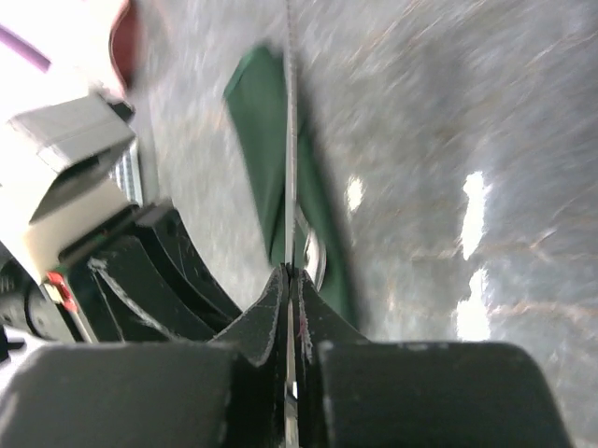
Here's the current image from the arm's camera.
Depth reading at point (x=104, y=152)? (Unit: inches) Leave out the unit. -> 5.8
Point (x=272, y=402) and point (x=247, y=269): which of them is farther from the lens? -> point (x=247, y=269)
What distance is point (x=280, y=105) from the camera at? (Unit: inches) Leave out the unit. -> 11.6
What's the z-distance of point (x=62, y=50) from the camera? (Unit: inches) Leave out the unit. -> 22.3
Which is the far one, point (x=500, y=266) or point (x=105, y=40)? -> point (x=105, y=40)
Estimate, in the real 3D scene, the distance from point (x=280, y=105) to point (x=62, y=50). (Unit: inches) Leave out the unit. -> 18.9
